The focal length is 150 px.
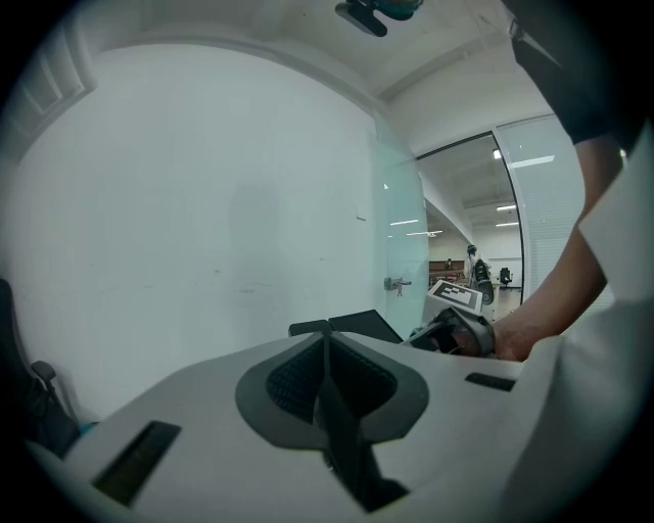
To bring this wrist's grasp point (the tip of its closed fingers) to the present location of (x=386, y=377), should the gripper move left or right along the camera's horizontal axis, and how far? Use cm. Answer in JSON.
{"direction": "right", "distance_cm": 1.9}

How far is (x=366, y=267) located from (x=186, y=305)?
93.1cm

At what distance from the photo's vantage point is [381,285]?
1035mm

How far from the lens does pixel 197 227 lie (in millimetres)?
478

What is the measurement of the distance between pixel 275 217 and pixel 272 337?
0.536 meters

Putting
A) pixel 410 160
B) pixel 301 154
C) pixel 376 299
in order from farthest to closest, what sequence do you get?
1. pixel 410 160
2. pixel 376 299
3. pixel 301 154

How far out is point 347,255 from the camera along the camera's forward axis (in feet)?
2.860

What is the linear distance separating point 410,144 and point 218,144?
6.094 ft

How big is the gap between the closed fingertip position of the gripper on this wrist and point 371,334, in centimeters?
8.0

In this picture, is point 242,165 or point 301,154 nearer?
point 242,165

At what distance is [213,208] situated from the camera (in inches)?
19.99

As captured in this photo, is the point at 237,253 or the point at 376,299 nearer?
the point at 237,253

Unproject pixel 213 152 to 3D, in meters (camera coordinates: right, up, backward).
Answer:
(-0.482, 0.453, -0.488)

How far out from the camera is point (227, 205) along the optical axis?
0.539 metres

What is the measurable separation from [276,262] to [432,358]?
2.132ft

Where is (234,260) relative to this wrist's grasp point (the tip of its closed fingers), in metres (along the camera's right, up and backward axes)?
(-0.371, 0.046, -0.446)

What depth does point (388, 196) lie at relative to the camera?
3.547 ft

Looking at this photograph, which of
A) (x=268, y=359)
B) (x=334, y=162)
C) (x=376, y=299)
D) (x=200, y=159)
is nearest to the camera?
(x=268, y=359)

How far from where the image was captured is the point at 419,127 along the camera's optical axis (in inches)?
50.18

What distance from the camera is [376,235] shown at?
1.017 m

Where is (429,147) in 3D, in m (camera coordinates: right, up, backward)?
(1.057, 1.150, -1.205)

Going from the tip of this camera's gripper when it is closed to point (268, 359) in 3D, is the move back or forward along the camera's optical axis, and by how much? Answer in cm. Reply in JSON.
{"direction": "back", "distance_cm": 3.9}

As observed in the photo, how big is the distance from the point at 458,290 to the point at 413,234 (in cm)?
124.1

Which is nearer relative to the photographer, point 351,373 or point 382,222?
point 351,373

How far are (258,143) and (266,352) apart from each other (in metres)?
0.844

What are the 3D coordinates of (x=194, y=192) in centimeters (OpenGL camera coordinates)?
(-51.3, 25.9, -46.3)

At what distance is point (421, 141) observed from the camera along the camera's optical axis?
1.274 m
